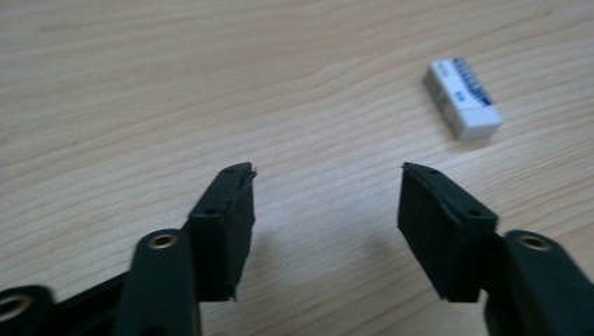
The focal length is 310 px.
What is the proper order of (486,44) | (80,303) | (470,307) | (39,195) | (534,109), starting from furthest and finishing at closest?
(486,44)
(534,109)
(39,195)
(470,307)
(80,303)

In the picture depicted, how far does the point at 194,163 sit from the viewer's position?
13.3 centimetres

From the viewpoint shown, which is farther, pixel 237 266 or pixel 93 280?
pixel 93 280

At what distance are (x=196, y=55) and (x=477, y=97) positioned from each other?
147 mm

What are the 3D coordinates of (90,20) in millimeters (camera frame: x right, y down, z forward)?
(-132, -94, 192)

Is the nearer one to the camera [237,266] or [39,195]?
[237,266]

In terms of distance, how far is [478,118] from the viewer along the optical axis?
131mm

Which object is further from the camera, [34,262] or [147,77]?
[147,77]

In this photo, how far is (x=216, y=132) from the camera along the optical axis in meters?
0.142

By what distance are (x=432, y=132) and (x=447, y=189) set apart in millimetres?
73

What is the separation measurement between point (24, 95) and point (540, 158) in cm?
25.2

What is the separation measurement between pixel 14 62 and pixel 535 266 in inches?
9.72

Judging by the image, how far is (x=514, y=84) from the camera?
15.8cm

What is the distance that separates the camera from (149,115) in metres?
0.148

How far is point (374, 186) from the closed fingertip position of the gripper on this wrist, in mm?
26

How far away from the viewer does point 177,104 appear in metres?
0.152

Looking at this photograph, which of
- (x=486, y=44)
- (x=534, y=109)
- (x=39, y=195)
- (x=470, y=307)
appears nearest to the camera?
(x=470, y=307)

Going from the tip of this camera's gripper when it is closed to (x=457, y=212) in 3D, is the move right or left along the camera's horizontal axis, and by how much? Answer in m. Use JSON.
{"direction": "right", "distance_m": 0.026}

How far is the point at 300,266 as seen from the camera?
10.9 centimetres

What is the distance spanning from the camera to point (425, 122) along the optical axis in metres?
0.145

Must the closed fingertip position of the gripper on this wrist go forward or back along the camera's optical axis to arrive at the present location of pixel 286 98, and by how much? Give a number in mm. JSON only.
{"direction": "forward", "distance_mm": 40}

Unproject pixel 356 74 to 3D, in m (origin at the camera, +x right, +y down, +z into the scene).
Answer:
(0.032, -0.050, 0.162)

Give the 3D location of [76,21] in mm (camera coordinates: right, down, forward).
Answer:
(-140, -93, 191)

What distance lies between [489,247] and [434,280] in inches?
0.66

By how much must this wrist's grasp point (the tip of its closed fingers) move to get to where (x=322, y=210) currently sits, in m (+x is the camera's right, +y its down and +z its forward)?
(0.001, 0.009, 0.007)

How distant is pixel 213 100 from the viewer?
0.504 ft

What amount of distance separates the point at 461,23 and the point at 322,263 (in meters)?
0.174
